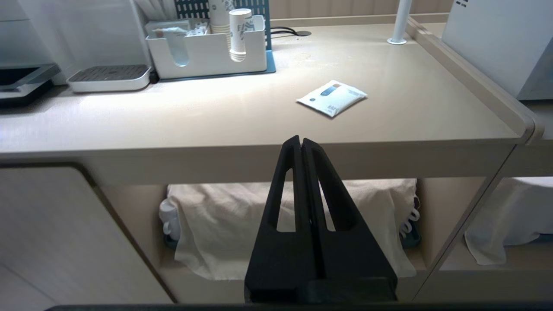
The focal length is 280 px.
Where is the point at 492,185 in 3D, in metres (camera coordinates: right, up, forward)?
(0.443, -0.056, 0.569)

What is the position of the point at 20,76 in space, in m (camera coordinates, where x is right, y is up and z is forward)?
(-0.573, 0.183, 0.623)

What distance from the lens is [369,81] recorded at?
0.651 metres

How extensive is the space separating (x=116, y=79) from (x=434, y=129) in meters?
0.698

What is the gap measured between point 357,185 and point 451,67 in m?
0.375

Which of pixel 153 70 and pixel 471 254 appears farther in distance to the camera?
pixel 471 254

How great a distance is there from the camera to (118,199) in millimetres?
644

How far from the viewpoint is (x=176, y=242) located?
2.825ft

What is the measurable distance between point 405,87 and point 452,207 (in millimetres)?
316

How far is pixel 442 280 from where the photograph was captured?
2.776 ft

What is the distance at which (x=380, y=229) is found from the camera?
778 millimetres

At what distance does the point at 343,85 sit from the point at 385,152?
0.204m

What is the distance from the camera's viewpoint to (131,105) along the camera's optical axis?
2.025 feet

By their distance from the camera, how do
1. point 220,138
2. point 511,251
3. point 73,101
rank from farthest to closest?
point 511,251
point 73,101
point 220,138

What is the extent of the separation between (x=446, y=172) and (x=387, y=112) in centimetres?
16.3

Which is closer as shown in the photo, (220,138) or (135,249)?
(220,138)

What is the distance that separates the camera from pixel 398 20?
80.3 centimetres

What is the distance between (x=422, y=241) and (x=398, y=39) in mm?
607

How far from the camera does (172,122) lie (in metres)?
0.557

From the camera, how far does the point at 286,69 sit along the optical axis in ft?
2.370

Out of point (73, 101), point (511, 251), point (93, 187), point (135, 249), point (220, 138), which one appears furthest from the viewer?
point (511, 251)

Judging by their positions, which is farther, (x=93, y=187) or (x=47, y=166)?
(x=93, y=187)

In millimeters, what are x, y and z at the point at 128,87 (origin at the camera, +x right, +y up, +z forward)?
(-353, 170, 662)
